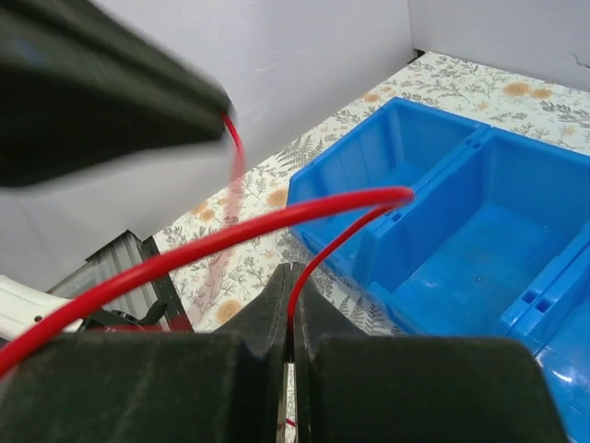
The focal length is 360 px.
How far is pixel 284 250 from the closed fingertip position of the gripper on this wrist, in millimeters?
404

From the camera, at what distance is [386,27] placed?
76.8cm

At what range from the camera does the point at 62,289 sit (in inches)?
26.28

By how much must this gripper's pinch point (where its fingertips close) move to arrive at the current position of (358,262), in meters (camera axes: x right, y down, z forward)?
(0.071, 0.022, 0.255)

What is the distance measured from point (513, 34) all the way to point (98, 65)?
0.741 m

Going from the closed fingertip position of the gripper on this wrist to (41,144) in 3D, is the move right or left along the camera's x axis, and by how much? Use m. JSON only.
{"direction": "left", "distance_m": 0.073}

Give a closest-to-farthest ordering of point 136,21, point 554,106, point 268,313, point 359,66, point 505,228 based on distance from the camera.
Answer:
point 268,313 < point 505,228 < point 136,21 < point 554,106 < point 359,66

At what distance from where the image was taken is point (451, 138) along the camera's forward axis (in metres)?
0.472

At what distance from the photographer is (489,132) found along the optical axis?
1.372ft

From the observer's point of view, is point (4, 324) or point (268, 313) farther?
point (4, 324)

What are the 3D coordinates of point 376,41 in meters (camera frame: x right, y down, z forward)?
(0.175, -0.396, 0.773)

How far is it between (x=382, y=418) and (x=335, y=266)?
16.67 inches

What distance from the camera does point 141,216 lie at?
70.2 cm

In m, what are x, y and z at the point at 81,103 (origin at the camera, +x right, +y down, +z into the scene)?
(-0.054, -0.031, 0.090)

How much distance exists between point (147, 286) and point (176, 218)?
0.606 ft

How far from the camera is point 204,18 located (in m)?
0.578

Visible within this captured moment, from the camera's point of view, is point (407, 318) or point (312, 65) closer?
point (407, 318)

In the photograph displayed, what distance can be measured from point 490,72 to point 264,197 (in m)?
0.487

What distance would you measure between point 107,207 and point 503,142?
0.634 meters

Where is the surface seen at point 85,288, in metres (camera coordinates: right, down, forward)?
(-0.378, 0.113, 0.647)

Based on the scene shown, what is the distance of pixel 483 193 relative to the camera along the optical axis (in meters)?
0.467

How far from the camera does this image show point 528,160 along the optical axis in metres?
0.399

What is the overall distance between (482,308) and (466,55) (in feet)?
1.830

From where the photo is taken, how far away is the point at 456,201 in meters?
0.435

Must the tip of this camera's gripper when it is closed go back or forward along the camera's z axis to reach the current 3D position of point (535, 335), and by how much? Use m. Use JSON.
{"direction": "forward", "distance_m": 0.142}

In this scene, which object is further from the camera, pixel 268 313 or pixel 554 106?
pixel 554 106

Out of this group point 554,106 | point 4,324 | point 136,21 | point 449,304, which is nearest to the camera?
point 4,324
